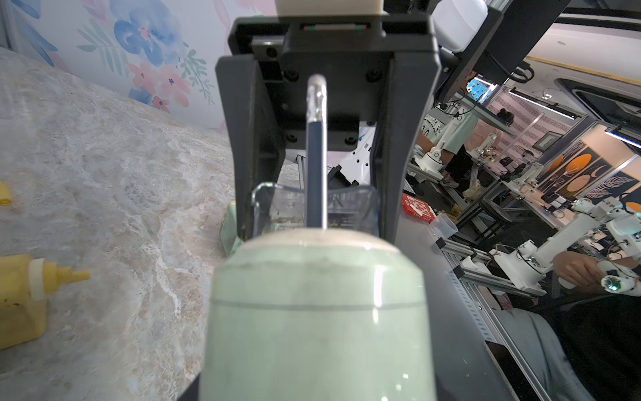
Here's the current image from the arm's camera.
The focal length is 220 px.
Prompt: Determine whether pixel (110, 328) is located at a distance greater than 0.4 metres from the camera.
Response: No

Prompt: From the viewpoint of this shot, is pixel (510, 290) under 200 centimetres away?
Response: Yes

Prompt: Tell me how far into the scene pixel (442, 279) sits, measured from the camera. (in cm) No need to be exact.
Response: Approx. 65 centimetres

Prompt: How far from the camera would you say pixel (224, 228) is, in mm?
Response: Approx. 373 millimetres

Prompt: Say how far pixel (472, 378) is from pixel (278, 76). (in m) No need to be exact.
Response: Approx. 0.61 metres

